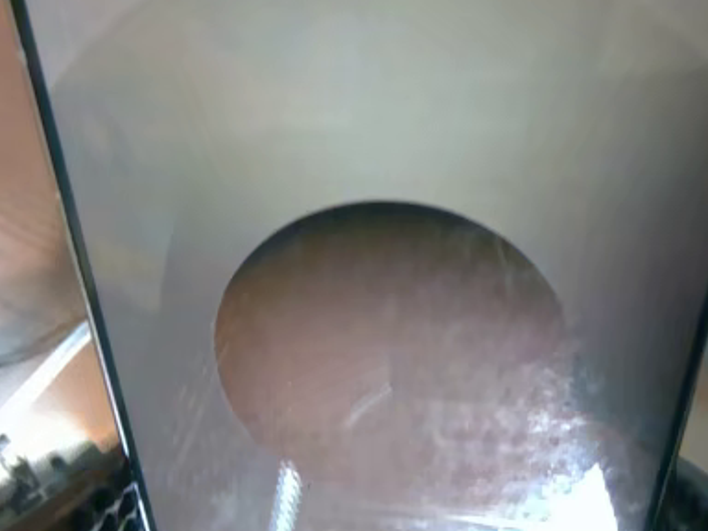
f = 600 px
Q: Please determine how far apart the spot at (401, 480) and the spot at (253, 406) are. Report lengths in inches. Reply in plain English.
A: From the spot at (401, 480) to the spot at (253, 406) it is 0.9 in.
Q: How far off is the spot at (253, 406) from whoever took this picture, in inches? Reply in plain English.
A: The range from the camera to the spot at (253, 406) is 3.3 in.
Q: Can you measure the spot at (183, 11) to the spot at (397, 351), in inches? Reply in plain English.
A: The Euclidean distance from the spot at (183, 11) to the spot at (397, 351) measures 1.8 in.
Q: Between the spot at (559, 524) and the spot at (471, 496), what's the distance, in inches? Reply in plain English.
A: Straight-line distance, the spot at (559, 524) to the spot at (471, 496): 0.5 in.
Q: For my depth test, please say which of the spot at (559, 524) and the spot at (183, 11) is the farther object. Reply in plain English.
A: Of the spot at (559, 524) and the spot at (183, 11), the one farther from the camera is the spot at (559, 524).
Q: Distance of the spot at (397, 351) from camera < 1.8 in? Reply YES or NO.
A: NO
